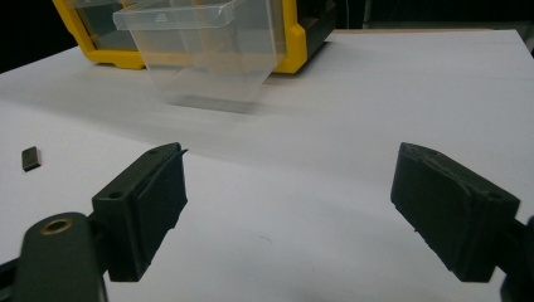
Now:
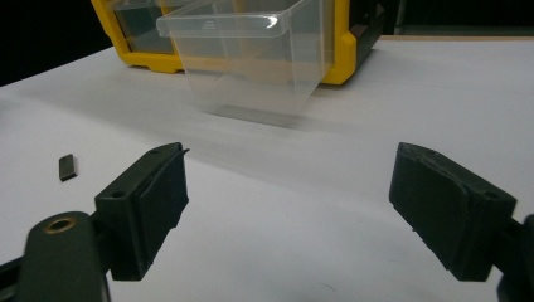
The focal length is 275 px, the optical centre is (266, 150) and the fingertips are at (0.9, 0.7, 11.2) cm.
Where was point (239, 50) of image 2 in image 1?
[200, 45]
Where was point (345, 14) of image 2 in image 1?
[293, 8]
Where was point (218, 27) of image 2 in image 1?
[170, 19]
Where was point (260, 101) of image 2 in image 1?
[217, 90]
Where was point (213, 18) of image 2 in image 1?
[169, 11]
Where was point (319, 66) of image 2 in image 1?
[272, 56]
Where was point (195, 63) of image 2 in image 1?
[157, 58]
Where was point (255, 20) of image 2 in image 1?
[204, 12]
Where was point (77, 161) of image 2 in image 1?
[41, 152]
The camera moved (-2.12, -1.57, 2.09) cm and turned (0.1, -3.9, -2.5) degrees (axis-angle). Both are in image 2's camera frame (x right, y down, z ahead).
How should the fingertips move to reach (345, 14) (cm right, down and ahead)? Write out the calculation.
In image 1: (293, 8)
Lens distortion: small
With the camera's turn undone = (293, 8) rotated by (-0.1, 3.9, 2.5) degrees = (318, 9)
Parallax in x = 318 − 345 = -27 px
Pixels from centre = 318 − 266 = 52 px
Depth = (focal length × move right − pixels from centre × move ahead) ÷ parallax = (275 × (-2.12) − 52 × 2.09) ÷ (-27) = (-583 − 108.68) ÷ (-27) = -691.68 ÷ (-27) = 25.6 cm
Right of the camera = (x − centre x) × depth ÷ focal length = (345 − 266) × 25.6 ÷ 275 = 7.4 cm
Down from the camera = (y − centre y) × depth ÷ focal length = (14 − 150) × 25.6 ÷ 275 = -12.7 cm
From the fingertips = (right, down, depth) − fingertips = (7.4, -12.7, 25.6) − (0.9, 0.7, 11.2) = (6.5, -13.4, 14.4) cm
Between the fingers? no
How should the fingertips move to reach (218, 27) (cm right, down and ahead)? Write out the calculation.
In image 1: (170, 19)
Lens distortion: small
With the camera's turn undone = (170, 19) rotated by (-0.1, 3.9, 2.5) degrees = (196, 19)
Parallax in x = 196 − 218 = -22 px
Pixels from centre = 196 − 266 = -70 px
Depth = (focal length × move right − pixels from centre × move ahead) ÷ parallax = (275 × (-2.12) − (-70) × 2.09) ÷ (-22) = (-583 − (-146.3)) ÷ (-22) = -436.7 ÷ (-22) = 19.8 cm
Right of the camera = (x − centre x) × depth ÷ focal length = (218 − 266) × 19.8 ÷ 275 = -3.5 cm
Down from the camera = (y − centre y) × depth ÷ focal length = (27 − 150) × 19.8 ÷ 275 = -8.9 cm
From the fingertips = (right, down, depth) − fingertips = (-3.5, -8.9, 19.8) − (0.9, 0.7, 11.2) = (-4.4, -9.6, 8.6) cm
Between the fingers? no
